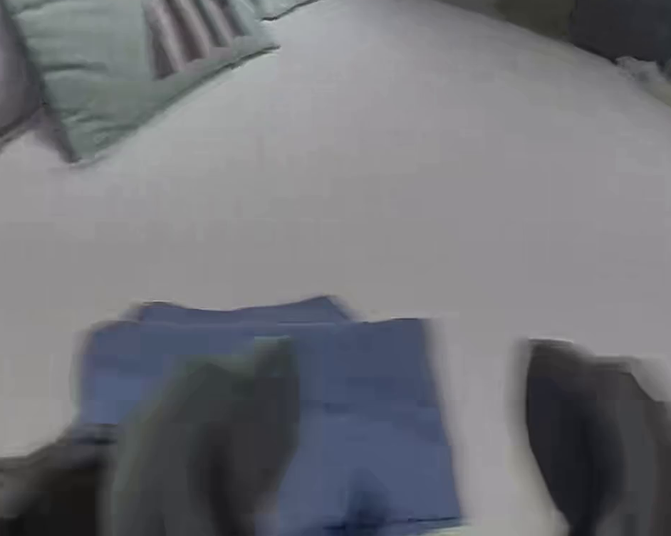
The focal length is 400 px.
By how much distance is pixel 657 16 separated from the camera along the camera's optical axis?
185.1 centimetres

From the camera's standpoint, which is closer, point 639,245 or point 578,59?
point 639,245

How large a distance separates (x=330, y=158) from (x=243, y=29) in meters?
0.262

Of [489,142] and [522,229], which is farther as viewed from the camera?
[489,142]

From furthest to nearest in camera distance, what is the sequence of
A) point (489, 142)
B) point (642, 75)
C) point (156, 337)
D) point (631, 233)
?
point (642, 75)
point (489, 142)
point (631, 233)
point (156, 337)

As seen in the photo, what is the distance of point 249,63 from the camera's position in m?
0.568

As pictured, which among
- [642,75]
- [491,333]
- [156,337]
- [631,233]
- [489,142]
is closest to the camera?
[156,337]

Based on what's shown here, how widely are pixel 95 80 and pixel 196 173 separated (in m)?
0.155

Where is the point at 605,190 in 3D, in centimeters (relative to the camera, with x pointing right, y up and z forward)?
(38.5, 9.7, 48.7)

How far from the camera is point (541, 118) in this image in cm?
60.3

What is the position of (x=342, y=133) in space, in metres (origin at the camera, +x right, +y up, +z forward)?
(0.006, 0.164, 0.480)

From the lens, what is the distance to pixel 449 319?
327mm

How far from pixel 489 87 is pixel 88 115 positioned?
64.6cm

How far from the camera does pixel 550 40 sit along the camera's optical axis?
3.382ft

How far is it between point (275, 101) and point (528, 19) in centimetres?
168.7

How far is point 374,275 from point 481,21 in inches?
41.64

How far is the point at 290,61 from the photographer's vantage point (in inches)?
23.47

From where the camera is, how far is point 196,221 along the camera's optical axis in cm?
35.7

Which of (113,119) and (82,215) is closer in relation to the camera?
(82,215)

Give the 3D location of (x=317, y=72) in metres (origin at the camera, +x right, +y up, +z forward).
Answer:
(-0.036, 0.300, 0.581)

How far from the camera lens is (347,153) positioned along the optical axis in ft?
1.490

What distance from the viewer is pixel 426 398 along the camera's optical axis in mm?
275

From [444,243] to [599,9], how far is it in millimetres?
2923
